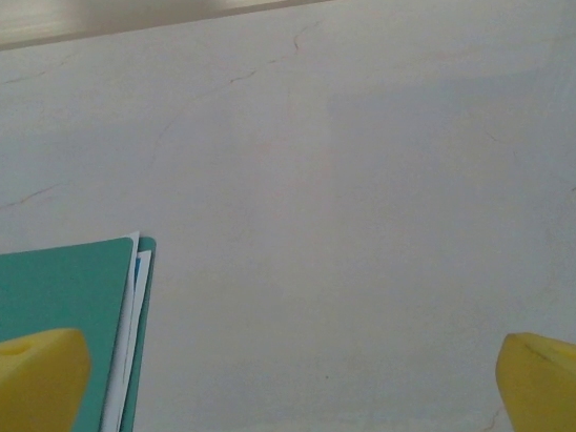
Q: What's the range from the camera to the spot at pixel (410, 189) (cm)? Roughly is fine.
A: ~22 cm
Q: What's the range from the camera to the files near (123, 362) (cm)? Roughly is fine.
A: ~18 cm
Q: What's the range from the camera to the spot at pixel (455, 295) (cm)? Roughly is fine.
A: ~18 cm
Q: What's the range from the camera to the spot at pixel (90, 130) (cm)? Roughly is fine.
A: ~30 cm
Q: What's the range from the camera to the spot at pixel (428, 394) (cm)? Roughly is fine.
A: ~16 cm
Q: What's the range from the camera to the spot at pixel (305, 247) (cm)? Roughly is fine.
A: ~21 cm
